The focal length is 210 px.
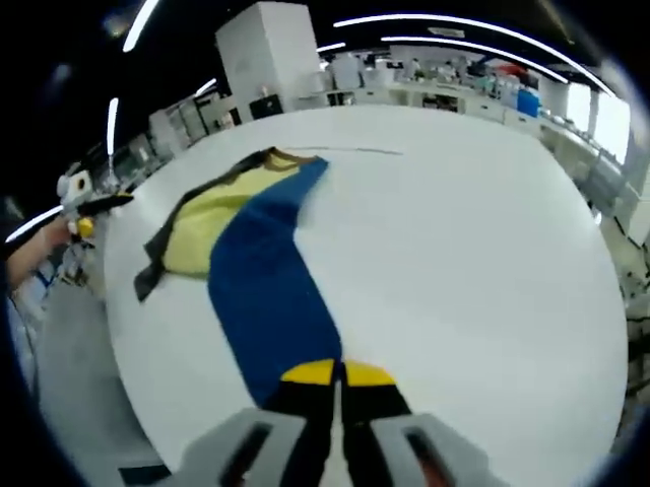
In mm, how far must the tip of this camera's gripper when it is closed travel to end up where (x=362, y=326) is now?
38

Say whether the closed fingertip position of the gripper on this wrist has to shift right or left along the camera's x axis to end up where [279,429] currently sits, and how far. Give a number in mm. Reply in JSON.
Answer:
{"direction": "left", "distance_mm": 28}

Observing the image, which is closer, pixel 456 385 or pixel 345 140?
pixel 456 385

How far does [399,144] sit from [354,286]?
14.27 inches

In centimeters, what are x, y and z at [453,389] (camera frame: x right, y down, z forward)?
(8.4, 9.1, 11.5)

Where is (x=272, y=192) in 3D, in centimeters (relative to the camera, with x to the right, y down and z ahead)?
(-8.7, -9.6, 27.6)

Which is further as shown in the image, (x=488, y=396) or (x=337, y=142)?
(x=337, y=142)

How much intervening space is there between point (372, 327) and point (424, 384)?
61mm

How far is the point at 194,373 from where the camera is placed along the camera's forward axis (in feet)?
0.494

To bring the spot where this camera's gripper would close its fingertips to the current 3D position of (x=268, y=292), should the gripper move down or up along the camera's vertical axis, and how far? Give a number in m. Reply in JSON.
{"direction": "up", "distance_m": 0.028}

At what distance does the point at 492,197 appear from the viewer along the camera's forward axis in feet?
0.791

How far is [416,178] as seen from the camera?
294mm

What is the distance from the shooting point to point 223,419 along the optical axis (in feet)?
0.399

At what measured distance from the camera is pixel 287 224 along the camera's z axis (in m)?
0.255

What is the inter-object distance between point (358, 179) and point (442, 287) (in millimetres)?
216

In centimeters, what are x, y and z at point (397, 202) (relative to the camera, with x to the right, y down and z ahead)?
(8.0, -7.6, 25.9)

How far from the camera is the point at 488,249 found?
0.187 metres

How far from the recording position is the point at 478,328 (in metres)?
0.139

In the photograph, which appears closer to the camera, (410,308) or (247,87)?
(410,308)

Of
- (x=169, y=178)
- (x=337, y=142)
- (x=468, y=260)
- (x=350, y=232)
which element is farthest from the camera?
(x=169, y=178)

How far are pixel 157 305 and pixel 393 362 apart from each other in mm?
297

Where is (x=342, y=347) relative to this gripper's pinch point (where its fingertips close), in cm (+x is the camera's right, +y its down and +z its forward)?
(-0.6, 1.0, 2.6)

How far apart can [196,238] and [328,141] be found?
38.7 centimetres

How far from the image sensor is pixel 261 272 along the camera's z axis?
0.198 metres

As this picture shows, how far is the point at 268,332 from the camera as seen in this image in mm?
154

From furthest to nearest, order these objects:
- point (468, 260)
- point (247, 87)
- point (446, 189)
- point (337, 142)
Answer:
1. point (247, 87)
2. point (337, 142)
3. point (446, 189)
4. point (468, 260)

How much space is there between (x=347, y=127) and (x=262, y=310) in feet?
1.906
